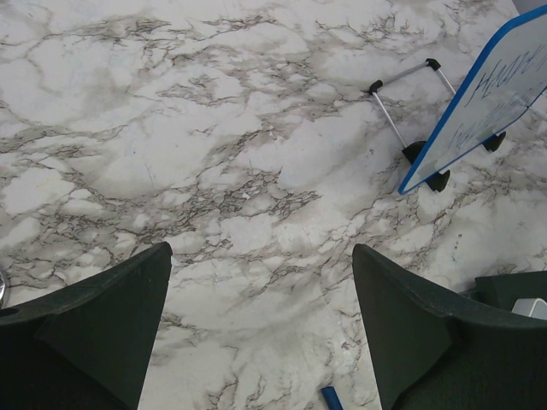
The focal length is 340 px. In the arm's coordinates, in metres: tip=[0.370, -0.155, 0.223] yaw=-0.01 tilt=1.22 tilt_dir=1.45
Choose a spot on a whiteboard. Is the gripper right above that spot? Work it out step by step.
Whiteboard: pixel (506, 80)
Where the gripper would land: (208, 291)
Gap right in the picture: about 0.266 m
Gap up in the picture: about 0.202 m
Picture right, in the arm's axes = (cos(yaw), sin(yaw)) = (cos(-0.01), sin(-0.01)) = (1.000, -0.010)
Picture up, in the arm's axes = (-sin(yaw), cos(yaw)) = (0.010, 1.000)
Move = gap right * picture right + gap up * picture up = 0.266 * (1.000, -0.010) + 0.202 * (0.010, 1.000) = (0.268, 0.199) m
Target = tip + move = (0.370, -0.155) + (0.268, 0.199) = (0.638, 0.044) m
Distance to move = sqrt(0.268^2 + 0.199^2) = 0.334 m
Lined up (within 0.02 m)? 0.334 >= 0.02, so no
